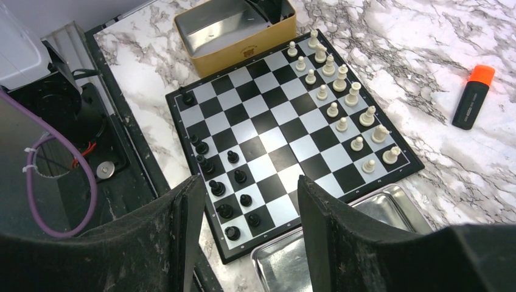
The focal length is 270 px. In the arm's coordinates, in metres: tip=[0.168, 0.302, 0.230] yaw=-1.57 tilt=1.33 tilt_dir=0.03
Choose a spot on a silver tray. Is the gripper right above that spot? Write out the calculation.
Silver tray: at (278, 258)
Where the gripper would land: (274, 233)
Error right in the image: about 0.003 m
Error up in the image: about -0.028 m
Image right, in the arm's axes = (cos(yaw), sin(yaw)) = (cos(-1.57), sin(-1.57)) = (0.001, -1.000)
Image up, in the arm's axes = (-sin(yaw), cos(yaw)) = (1.000, 0.001)
Move = error right * image right + error up * image up = 0.003 * (0.001, -1.000) + (-0.028) * (1.000, 0.001) = (-0.028, -0.003) m
New position = tip + move = (0.168, 0.302) + (-0.028, -0.003) = (0.140, 0.299) m
Length of the move = sqrt((-0.028)^2 + (-0.003)^2) = 0.028 m
Lined up (within 0.02 m)? 0.028 >= 0.02, so no
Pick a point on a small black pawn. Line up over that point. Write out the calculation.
Small black pawn: at (217, 187)
Where the gripper would land: (274, 233)
Error right in the image: about -0.070 m
Error up in the image: about 0.055 m
Image right, in the arm's axes = (cos(yaw), sin(yaw)) = (cos(-1.57), sin(-1.57)) = (0.001, -1.000)
Image up, in the arm's axes = (-sin(yaw), cos(yaw)) = (1.000, 0.001)
Move = error right * image right + error up * image up = -0.070 * (0.001, -1.000) + 0.055 * (1.000, 0.001) = (0.055, 0.070) m
New position = tip + move = (0.168, 0.302) + (0.055, 0.070) = (0.223, 0.372) m
Length of the move = sqrt(0.055^2 + 0.070^2) = 0.089 m
Lined up before moving (within 0.02 m)? 0.089 >= 0.02, so no
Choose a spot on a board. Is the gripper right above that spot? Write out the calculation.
Board: at (257, 115)
Where the gripper would land: (274, 233)
Error right in the image: about -0.022 m
Error up in the image: about 0.168 m
Image right, in the arm's axes = (cos(yaw), sin(yaw)) = (cos(-1.57), sin(-1.57)) = (0.001, -1.000)
Image up, in the arm's axes = (-sin(yaw), cos(yaw)) = (1.000, 0.001)
Move = error right * image right + error up * image up = -0.022 * (0.001, -1.000) + 0.168 * (1.000, 0.001) = (0.168, 0.022) m
New position = tip + move = (0.168, 0.302) + (0.168, 0.022) = (0.336, 0.324) m
Length of the move = sqrt(0.168^2 + 0.022^2) = 0.169 m
Lined up (within 0.02 m)? 0.169 >= 0.02, so no
